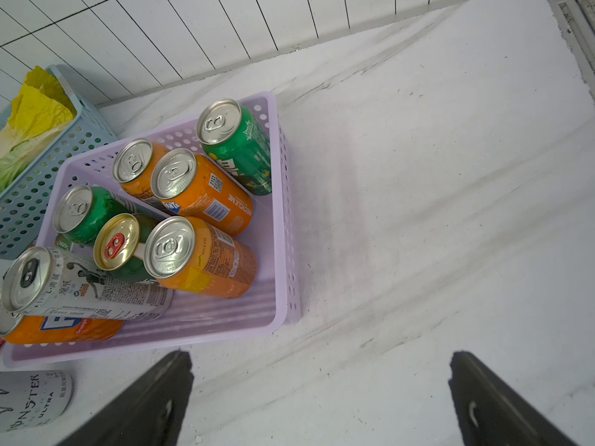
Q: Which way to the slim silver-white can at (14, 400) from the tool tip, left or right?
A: left
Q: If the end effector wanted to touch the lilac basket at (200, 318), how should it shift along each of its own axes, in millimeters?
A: 152 mm to the left, then 175 mm down, then 184 mm forward
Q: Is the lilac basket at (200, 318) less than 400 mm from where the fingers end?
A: yes
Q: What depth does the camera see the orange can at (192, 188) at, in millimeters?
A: 268 mm
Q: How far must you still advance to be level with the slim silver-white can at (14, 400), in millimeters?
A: 112 mm
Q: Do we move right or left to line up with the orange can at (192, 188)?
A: left
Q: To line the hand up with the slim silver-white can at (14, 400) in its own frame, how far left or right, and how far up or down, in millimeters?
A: 336 mm to the left, then 215 mm down
